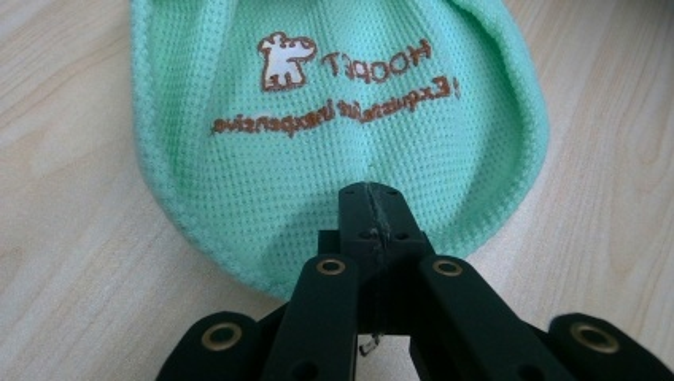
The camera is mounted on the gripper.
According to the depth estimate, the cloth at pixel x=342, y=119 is 3.9 inches from the camera.
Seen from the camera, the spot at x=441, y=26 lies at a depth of 4.7 inches.
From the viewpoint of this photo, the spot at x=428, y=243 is 3.1 inches away.
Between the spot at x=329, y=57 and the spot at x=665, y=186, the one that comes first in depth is the spot at x=329, y=57.
